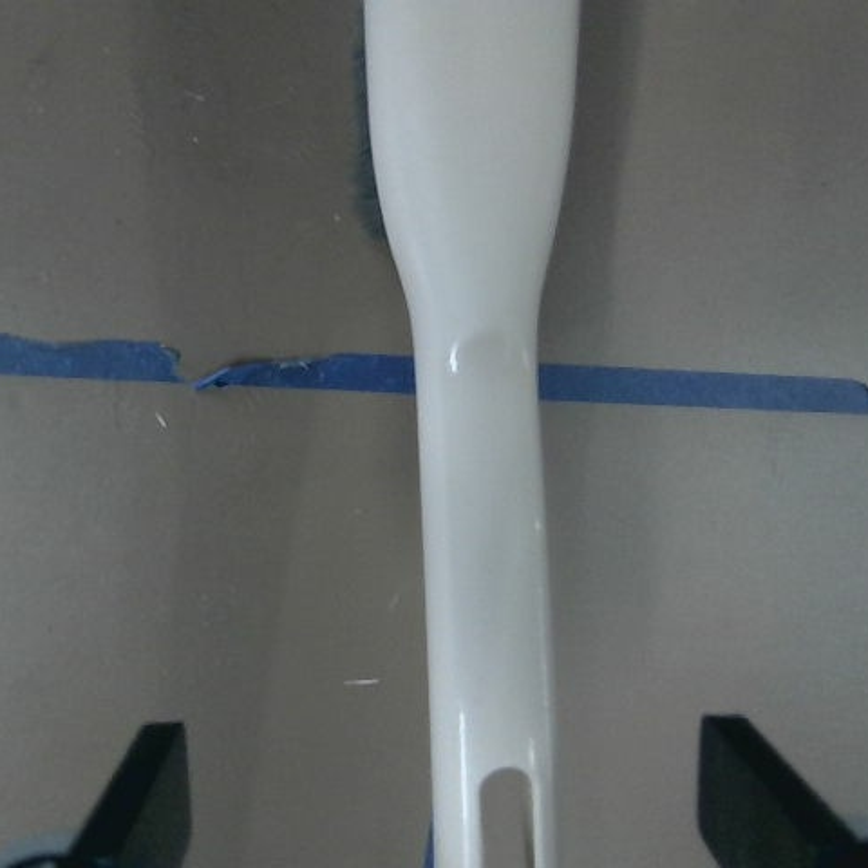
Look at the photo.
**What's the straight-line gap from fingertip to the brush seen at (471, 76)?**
12.2 cm

